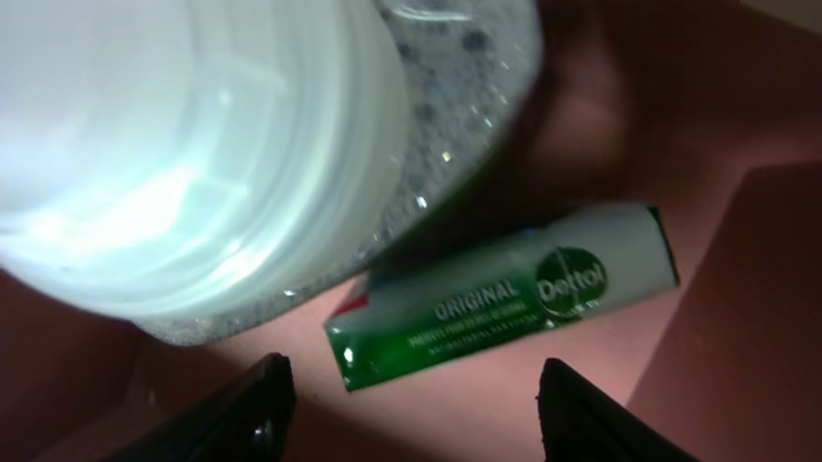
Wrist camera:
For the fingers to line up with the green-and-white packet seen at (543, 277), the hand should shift 3.2 cm right.
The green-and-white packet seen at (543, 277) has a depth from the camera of 9.7 cm.
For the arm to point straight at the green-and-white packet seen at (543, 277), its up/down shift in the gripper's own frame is 2.0 cm up.
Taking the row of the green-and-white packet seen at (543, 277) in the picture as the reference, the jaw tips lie below it.
